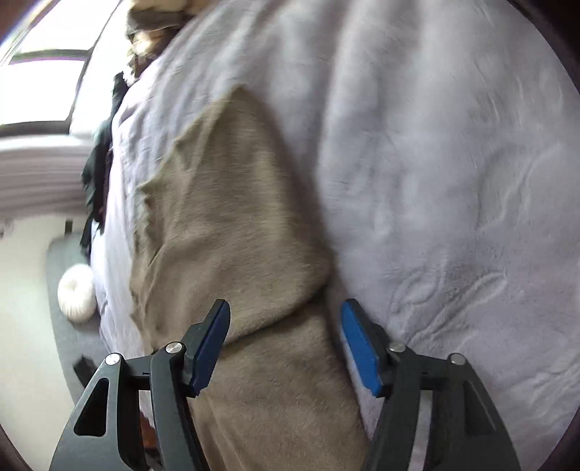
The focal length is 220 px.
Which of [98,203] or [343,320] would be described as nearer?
[343,320]

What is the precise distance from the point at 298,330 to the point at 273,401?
6.9cm

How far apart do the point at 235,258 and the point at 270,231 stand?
0.040 metres

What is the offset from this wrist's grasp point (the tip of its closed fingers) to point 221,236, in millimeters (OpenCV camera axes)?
(-48, -44, 28)

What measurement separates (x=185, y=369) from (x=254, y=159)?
11.6 centimetres

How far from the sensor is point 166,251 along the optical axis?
0.755ft

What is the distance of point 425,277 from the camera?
0.260 ft

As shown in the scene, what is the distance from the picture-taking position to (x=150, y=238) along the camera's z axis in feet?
0.821

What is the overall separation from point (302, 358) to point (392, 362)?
0.208 ft

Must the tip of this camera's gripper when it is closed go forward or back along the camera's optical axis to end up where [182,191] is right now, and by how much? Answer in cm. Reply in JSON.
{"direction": "forward", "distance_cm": 5.8}

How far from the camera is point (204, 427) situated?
23.7 cm

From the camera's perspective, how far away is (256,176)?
12.8 cm

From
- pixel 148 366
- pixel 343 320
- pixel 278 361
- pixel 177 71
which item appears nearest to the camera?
pixel 148 366

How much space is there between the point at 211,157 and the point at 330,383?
167 mm

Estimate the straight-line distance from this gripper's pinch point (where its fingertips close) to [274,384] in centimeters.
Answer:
6.0

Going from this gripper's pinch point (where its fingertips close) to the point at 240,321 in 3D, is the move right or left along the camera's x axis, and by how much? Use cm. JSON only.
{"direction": "left", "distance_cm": 3.4}

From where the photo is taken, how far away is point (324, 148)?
111 mm

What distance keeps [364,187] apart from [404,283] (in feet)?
0.156

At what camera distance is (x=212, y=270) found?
17.2 cm

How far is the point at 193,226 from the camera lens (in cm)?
18.1

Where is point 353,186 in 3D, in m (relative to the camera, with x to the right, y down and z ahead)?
(0.033, -0.029, 0.102)

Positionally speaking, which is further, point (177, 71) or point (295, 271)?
point (177, 71)

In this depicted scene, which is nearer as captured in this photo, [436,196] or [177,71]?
[436,196]

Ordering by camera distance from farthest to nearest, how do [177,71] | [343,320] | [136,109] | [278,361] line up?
[136,109], [177,71], [278,361], [343,320]

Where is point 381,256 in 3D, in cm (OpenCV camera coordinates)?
(4.3, 0.5, 9.5)

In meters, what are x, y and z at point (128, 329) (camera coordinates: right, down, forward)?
(-0.410, 0.217, 0.447)

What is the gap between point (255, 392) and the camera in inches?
5.85
